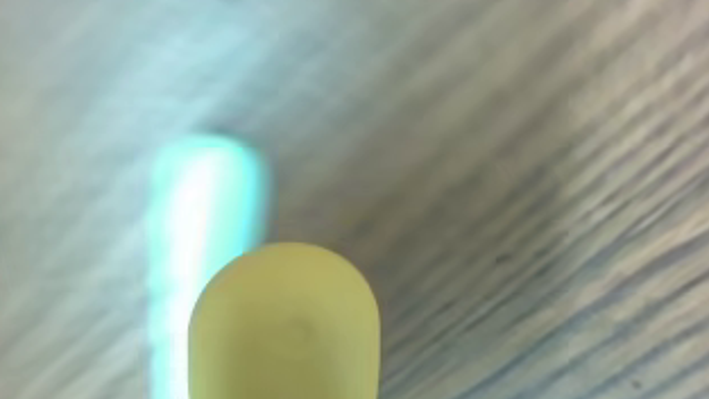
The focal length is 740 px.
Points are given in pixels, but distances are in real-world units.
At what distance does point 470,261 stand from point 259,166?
5.6 centimetres

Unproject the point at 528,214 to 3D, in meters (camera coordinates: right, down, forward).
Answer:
(0.041, 0.004, 0.182)

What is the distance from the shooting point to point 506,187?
0.181 meters

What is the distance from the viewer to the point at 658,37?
0.180 meters

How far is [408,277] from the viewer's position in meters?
0.182

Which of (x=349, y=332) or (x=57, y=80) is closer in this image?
(x=349, y=332)

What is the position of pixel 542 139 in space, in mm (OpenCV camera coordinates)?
(44, -14, 181)

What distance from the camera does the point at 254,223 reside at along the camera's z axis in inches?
7.01

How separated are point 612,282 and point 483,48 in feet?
0.211

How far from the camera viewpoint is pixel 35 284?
176 mm

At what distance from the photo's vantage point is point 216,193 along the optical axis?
177 mm

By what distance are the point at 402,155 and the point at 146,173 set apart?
6.2cm

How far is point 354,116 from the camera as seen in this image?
178 millimetres

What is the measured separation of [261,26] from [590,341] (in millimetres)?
110

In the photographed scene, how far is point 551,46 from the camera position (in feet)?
0.587

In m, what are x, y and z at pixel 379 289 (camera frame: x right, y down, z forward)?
(0.006, 0.022, 0.182)

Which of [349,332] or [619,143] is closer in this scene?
[349,332]

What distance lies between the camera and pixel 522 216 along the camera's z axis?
0.182 metres

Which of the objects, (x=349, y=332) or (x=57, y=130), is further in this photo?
(x=57, y=130)

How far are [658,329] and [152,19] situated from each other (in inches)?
5.64

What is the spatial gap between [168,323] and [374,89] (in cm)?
7.6
